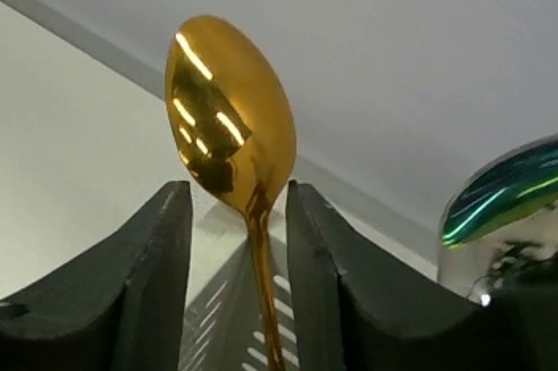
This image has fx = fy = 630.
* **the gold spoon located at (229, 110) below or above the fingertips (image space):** above
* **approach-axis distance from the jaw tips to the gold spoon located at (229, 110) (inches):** 2
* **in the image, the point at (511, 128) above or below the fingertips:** above
